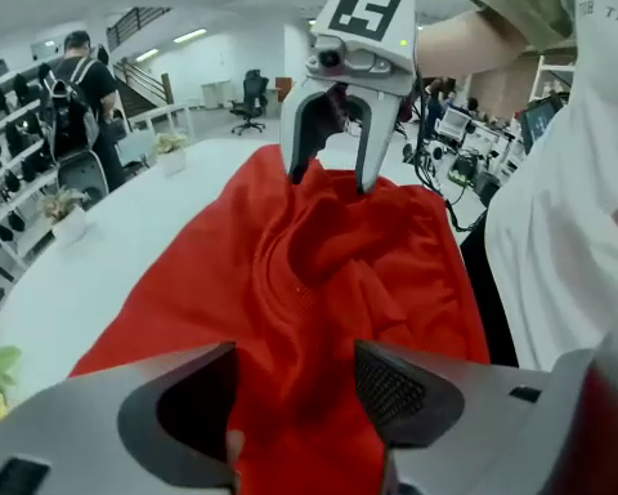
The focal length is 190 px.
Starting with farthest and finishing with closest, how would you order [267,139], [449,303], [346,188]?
[267,139] > [346,188] > [449,303]

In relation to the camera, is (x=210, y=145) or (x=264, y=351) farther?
(x=210, y=145)

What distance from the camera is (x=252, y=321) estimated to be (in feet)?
0.430

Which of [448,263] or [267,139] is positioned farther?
[267,139]

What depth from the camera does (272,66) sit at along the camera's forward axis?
3.715 m

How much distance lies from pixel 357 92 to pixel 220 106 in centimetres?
638.1

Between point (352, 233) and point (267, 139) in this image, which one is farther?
point (267, 139)

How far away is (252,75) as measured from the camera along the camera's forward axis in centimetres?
249.7

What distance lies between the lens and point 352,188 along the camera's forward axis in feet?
0.827

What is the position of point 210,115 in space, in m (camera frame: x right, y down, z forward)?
(-2.669, -3.640, 4.325)

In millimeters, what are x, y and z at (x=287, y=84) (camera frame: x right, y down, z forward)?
(-487, -4041, 3933)

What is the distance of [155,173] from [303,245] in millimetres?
401

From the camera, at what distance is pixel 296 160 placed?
0.179m

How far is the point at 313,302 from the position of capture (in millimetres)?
133

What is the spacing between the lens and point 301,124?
0.573ft

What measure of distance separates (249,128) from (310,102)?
13.937ft

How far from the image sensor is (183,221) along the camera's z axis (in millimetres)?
232

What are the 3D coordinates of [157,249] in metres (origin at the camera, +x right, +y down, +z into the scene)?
(-0.181, 0.003, 0.195)

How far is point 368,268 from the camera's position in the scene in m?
0.164

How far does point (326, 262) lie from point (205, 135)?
4281 mm

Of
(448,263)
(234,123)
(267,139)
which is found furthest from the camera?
(234,123)

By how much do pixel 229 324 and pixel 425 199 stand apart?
0.262 metres

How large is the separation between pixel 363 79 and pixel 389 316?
20.5cm
